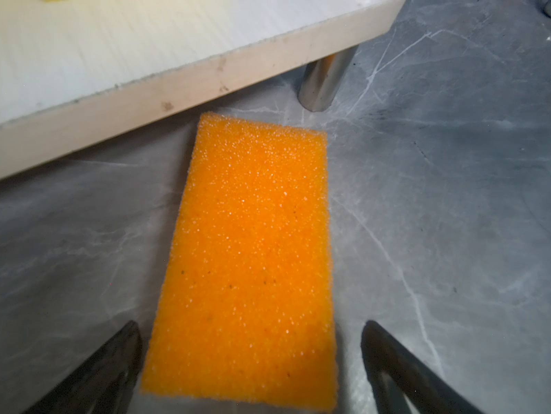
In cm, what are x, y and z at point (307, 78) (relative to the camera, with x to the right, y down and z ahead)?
(1.9, -7.7, 14.9)

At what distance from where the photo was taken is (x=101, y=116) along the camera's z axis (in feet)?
0.21

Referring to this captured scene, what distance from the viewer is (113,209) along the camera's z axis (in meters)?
0.11

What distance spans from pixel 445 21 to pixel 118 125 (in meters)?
0.30

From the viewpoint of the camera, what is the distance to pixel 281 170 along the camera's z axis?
0.380 feet

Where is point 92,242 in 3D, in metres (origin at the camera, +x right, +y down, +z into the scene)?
(-0.089, 0.016, 0.104)

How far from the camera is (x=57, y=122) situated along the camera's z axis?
5.9 cm

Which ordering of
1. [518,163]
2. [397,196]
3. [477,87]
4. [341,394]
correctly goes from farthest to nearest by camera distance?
[477,87] > [518,163] > [397,196] > [341,394]

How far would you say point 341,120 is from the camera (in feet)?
0.54

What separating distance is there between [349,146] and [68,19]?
147 millimetres

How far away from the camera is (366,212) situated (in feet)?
0.46

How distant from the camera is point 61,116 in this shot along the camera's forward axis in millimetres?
58

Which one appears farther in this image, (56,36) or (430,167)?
(430,167)

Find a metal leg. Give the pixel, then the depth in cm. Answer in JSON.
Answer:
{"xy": [323, 82], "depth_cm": 14.4}

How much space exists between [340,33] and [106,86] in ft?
0.30

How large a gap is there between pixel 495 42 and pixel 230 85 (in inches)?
11.20

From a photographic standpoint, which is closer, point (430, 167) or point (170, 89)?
point (170, 89)

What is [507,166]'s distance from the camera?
17.4cm
